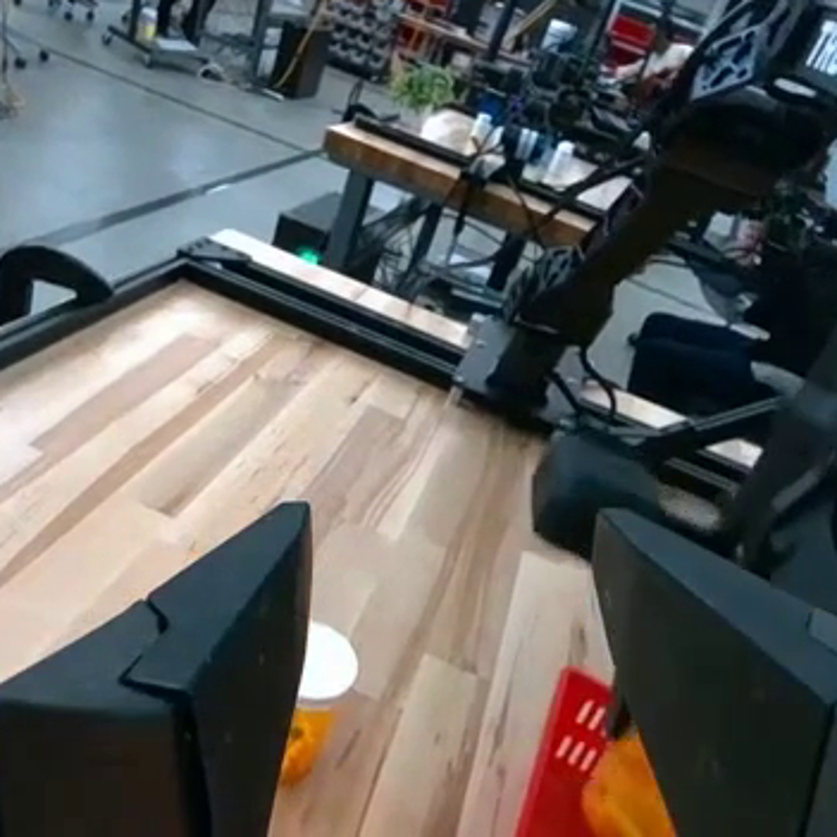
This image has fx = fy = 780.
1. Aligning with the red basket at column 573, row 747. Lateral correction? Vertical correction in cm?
7.0 cm right, 20.5 cm down
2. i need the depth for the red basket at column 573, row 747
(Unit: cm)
about 34.7 cm
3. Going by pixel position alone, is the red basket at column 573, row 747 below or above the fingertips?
below
